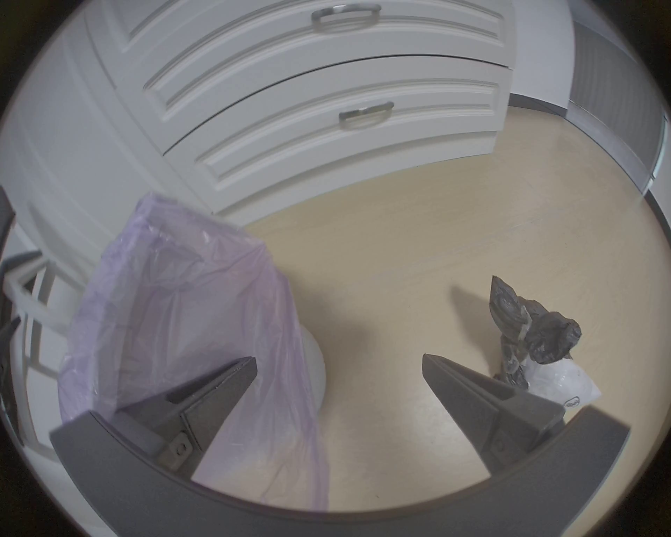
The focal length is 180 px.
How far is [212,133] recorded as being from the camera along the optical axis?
0.795ft

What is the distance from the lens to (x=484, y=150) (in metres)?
0.369

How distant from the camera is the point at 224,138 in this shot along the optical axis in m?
0.260

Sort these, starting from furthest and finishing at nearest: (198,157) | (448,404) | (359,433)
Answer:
(198,157) > (359,433) > (448,404)

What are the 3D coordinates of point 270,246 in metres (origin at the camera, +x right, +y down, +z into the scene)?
(-0.148, -0.051, 0.395)

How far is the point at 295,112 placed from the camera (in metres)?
0.257

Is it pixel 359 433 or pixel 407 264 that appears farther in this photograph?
pixel 407 264

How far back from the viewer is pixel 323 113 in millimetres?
269

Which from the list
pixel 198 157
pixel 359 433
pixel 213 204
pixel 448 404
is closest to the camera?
pixel 448 404

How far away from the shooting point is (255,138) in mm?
279

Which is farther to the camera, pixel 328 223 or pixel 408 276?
pixel 328 223

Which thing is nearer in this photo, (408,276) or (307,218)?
(408,276)

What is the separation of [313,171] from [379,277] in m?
0.274

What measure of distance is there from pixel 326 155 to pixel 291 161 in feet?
0.247

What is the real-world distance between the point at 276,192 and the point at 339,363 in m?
0.380

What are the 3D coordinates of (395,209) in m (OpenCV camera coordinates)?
(0.123, -0.124, 0.356)

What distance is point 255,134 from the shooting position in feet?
0.896

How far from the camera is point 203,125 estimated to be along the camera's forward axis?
0.737 ft

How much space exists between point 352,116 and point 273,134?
15.2 cm

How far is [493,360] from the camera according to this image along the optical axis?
184 millimetres

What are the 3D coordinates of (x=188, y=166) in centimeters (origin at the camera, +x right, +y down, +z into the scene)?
(-30.2, -20.9, 27.6)

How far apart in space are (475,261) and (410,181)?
0.793ft

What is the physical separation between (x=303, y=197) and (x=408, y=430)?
1.622 feet
